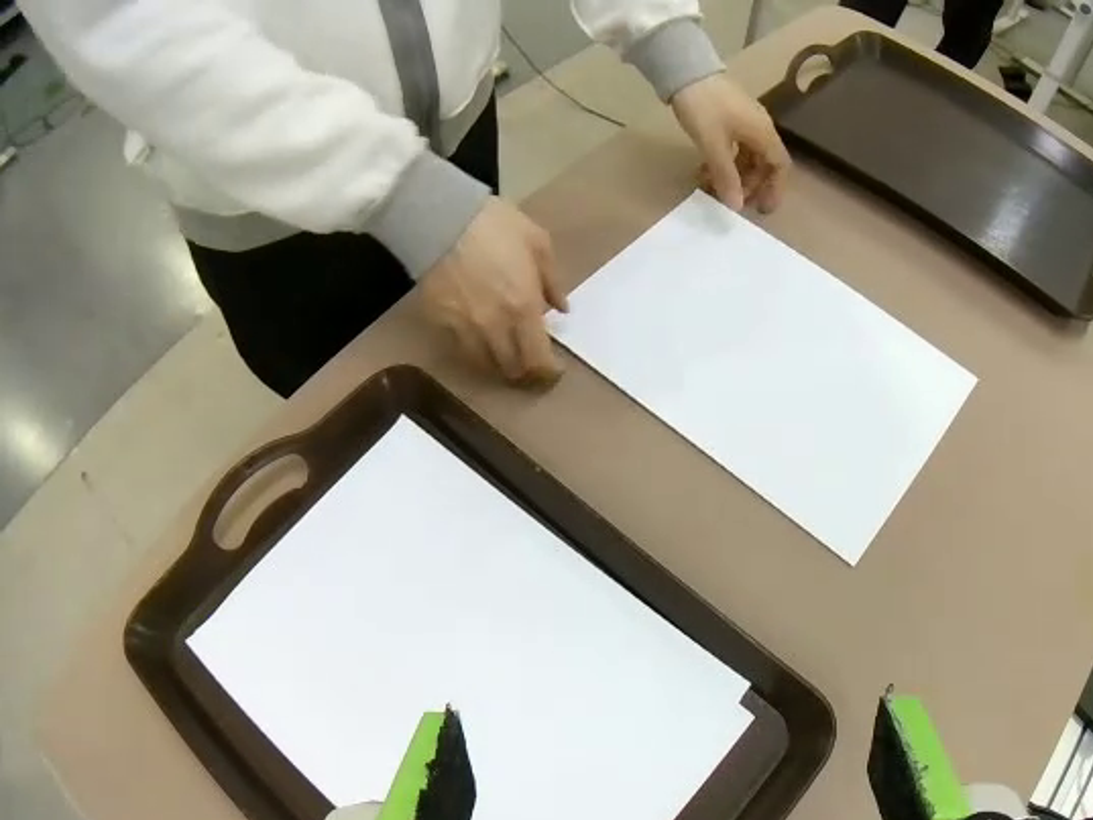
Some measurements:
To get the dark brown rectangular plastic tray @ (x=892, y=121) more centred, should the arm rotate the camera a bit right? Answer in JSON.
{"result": "yes"}
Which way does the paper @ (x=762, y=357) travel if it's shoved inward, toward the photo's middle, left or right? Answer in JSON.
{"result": "left"}
